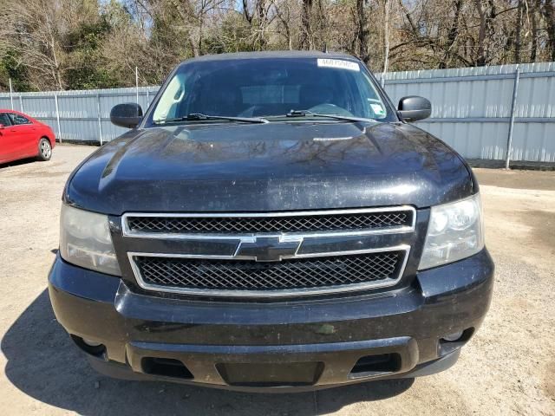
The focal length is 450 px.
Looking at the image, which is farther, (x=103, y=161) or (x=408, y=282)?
(x=103, y=161)

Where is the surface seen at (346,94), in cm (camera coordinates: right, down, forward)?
(48, -79, 312)

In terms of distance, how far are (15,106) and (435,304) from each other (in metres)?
22.4

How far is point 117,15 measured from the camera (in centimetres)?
2686

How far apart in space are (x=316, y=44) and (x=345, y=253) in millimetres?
16919

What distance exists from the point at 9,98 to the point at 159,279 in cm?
2191

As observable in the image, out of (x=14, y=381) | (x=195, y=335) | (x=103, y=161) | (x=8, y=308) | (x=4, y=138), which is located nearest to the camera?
(x=195, y=335)

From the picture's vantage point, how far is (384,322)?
5.64ft

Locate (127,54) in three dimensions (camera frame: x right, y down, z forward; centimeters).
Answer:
(-839, -859, 2505)

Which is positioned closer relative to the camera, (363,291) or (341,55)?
(363,291)

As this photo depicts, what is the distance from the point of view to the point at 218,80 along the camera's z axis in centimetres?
322

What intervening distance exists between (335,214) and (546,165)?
10.0m

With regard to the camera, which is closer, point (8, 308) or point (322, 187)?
point (322, 187)

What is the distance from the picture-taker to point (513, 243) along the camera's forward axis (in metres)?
4.92

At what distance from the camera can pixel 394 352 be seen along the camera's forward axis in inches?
69.0

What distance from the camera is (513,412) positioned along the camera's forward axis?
2242 millimetres

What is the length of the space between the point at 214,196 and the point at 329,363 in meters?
0.78

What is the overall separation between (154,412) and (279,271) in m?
1.15

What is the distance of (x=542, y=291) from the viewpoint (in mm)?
3621

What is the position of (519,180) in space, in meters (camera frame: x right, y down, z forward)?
(4.80, -0.54, 8.92)

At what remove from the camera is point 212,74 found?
3283 mm

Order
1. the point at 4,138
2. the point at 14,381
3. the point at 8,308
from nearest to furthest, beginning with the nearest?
the point at 14,381, the point at 8,308, the point at 4,138

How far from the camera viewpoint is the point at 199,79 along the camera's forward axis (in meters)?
3.29
